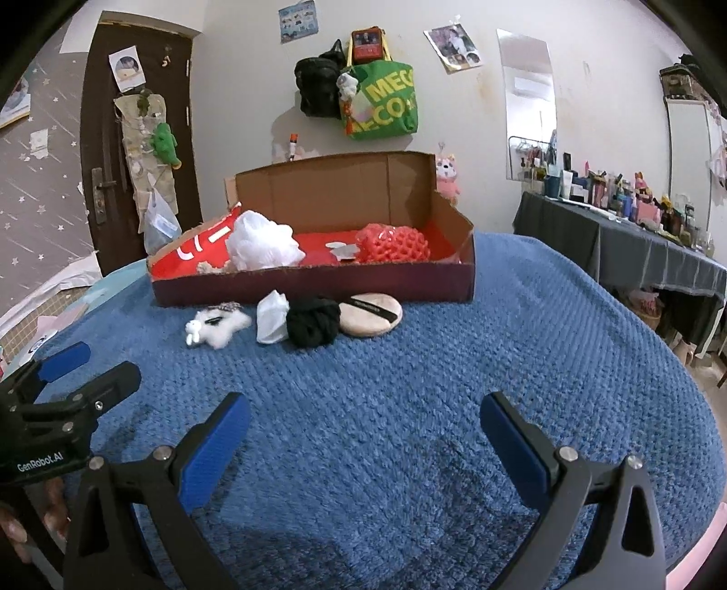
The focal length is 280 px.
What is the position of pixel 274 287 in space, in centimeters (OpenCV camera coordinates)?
(-8.4, -2.5, 24.9)

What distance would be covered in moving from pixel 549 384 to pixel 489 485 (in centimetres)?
8.4

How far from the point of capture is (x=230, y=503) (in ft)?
0.32

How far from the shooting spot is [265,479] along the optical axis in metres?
0.11

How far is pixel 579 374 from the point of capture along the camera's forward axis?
14.7cm

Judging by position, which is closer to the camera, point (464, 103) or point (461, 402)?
point (461, 402)

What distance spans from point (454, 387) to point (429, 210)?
1.191ft

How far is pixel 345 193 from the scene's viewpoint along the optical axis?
44.1 centimetres

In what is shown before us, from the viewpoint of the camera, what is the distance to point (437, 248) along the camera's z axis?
33.4cm

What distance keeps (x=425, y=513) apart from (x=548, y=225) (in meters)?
1.17

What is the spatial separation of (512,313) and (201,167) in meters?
1.79

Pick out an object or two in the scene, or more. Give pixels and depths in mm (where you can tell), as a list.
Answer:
- white mesh pouf [264,245]
- blue blanket [500,354]: 180 mm
- open cardboard box [448,277]: 228 mm
- fluffy white plush [218,328]: 217 mm

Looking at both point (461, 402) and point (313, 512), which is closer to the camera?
point (313, 512)

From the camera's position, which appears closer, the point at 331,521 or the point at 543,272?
the point at 331,521

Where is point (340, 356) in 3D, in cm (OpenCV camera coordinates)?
(-1.7, 2.9, 19.5)

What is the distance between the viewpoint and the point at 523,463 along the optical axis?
67 mm

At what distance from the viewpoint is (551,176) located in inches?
37.09

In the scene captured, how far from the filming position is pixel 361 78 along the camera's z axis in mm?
861
